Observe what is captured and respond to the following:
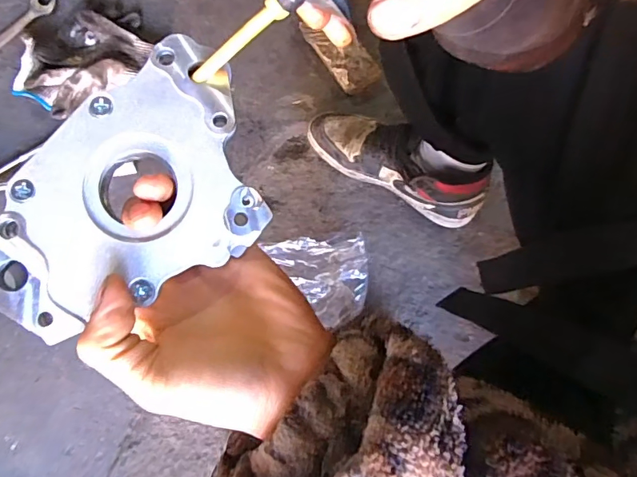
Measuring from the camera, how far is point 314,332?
0.233 meters

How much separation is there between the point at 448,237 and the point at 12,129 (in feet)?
2.306

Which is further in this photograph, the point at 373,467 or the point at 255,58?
the point at 255,58

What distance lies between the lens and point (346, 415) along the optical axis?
21.4cm

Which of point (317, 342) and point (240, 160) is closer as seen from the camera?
point (317, 342)

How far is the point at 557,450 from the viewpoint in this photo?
237mm

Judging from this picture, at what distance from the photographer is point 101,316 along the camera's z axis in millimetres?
201

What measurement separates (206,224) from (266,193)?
1.752ft

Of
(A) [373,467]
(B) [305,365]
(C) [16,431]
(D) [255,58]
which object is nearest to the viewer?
(A) [373,467]

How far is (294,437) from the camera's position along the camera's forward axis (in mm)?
210

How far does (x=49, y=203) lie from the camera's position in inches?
8.50

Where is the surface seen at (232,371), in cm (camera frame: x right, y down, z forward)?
(-3.9, 5.7, 21.2)

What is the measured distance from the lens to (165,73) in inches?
8.84

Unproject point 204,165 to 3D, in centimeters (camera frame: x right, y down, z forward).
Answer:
(-5.8, -3.7, 23.1)

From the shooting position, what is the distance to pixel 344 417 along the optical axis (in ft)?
0.703

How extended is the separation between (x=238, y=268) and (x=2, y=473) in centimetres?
62.4

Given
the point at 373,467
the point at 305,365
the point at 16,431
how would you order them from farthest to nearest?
1. the point at 16,431
2. the point at 305,365
3. the point at 373,467

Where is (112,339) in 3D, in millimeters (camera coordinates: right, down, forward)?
(-90, 43, 202)

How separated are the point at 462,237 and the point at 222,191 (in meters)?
0.594

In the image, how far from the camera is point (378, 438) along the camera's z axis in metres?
0.192

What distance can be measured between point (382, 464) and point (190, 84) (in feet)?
0.618

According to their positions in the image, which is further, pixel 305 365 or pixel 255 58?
pixel 255 58

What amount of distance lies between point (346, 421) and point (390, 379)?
2.7cm
